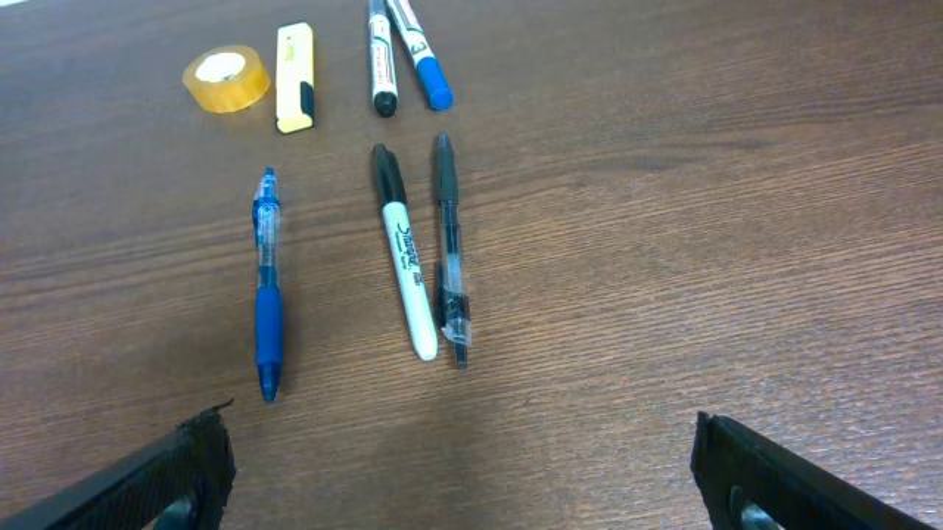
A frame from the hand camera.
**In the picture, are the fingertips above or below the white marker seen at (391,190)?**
below

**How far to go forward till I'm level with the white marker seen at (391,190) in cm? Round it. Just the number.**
18

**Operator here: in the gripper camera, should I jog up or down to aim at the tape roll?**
up

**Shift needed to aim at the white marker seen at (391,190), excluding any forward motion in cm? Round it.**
left by 4 and up by 0

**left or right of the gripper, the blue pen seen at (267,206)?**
left

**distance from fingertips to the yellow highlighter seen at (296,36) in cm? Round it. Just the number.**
35

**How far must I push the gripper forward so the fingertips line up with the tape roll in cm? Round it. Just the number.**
27

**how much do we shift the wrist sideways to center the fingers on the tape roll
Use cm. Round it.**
left by 16

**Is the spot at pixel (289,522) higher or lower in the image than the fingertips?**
lower

